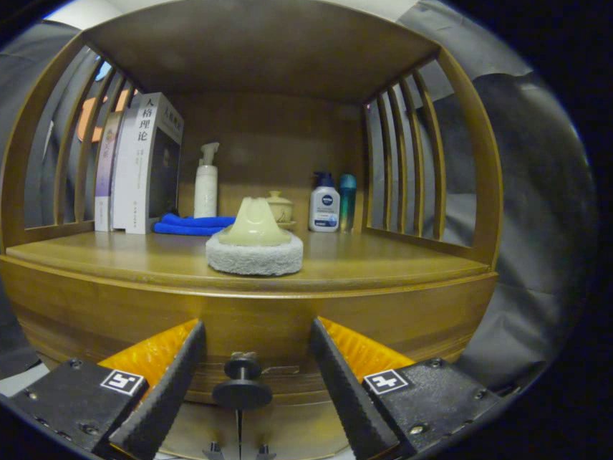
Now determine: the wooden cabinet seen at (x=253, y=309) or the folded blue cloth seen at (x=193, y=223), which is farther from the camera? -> The folded blue cloth is deeper.
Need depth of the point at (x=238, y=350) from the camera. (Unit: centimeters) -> The point at (x=238, y=350) sits about 13.2 centimeters away.
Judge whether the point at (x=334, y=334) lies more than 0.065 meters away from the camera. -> Yes
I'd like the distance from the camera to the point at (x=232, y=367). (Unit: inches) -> Close to 4.6 inches.
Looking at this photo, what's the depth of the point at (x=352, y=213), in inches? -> The point at (x=352, y=213) sits about 20.2 inches away.
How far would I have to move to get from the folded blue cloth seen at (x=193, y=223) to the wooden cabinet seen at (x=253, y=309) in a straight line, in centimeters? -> Approximately 23.5 centimeters.
